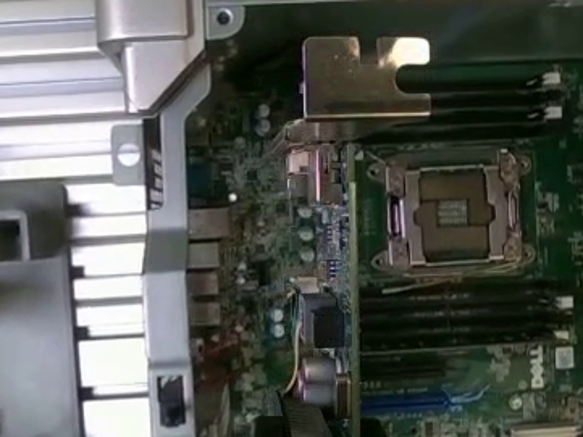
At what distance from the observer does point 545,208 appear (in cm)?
40.2

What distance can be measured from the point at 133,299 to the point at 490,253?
0.741 feet

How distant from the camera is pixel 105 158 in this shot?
1.338ft

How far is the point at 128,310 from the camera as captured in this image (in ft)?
1.336

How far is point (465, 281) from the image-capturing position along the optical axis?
15.58 inches

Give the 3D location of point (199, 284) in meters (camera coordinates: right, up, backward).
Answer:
(-0.054, -0.039, -0.371)

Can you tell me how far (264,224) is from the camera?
38.4 centimetres

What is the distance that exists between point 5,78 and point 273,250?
8.09 inches

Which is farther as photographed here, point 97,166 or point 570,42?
point 97,166

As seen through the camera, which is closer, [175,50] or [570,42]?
[175,50]

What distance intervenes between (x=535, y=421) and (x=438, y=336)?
0.084 meters

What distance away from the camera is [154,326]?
0.783 feet

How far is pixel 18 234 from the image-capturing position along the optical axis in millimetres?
385

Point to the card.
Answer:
(348, 334)

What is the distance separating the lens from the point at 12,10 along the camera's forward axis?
40.7 cm

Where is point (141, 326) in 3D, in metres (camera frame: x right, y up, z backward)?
(-0.097, -0.070, -0.407)

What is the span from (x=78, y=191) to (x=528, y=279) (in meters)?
0.289

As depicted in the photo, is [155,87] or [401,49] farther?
[155,87]
